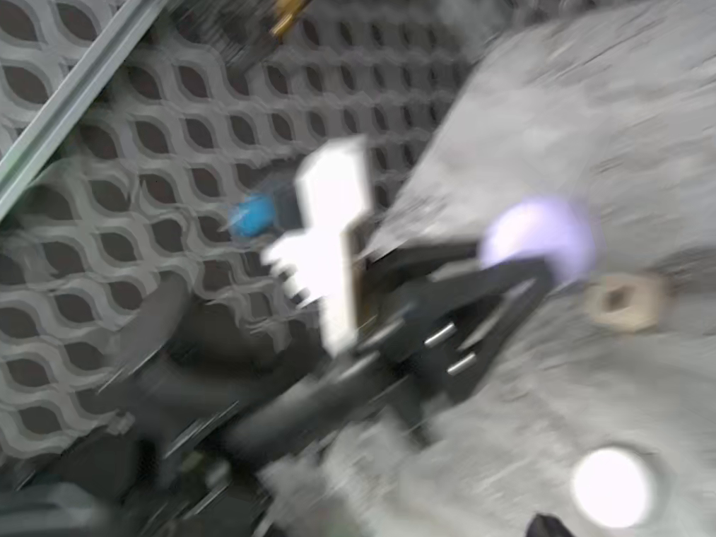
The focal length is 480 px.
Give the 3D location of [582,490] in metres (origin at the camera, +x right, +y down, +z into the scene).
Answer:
(0.162, 0.151, 0.340)

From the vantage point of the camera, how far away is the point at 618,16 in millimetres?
600

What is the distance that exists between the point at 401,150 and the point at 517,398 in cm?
47.5

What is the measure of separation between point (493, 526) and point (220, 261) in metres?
0.452

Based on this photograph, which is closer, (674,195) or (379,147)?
(674,195)

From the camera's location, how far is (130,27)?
52.1 centimetres

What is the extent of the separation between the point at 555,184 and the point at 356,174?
380 mm

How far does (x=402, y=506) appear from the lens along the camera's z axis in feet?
1.445

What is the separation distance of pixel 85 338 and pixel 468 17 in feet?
2.409

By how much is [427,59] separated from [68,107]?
0.534 metres

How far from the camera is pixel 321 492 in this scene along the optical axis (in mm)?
514

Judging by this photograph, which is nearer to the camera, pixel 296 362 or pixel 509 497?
pixel 296 362

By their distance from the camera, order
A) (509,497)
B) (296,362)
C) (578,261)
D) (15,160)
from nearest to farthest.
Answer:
(578,261) → (296,362) → (509,497) → (15,160)

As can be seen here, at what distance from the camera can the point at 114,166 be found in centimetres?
55.8

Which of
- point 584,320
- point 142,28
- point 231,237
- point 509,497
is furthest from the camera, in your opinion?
point 231,237

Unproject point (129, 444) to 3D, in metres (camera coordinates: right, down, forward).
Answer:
(-0.145, 0.104, 0.299)

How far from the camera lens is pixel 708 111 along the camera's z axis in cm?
44.6

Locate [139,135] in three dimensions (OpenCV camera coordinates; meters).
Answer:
(-0.260, -0.148, 0.567)

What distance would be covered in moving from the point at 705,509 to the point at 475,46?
0.730 m

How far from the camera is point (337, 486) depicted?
0.502m

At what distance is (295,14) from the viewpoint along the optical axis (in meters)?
0.507

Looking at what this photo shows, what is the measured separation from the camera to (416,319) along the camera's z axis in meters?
0.225

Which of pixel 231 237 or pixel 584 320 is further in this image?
pixel 231 237
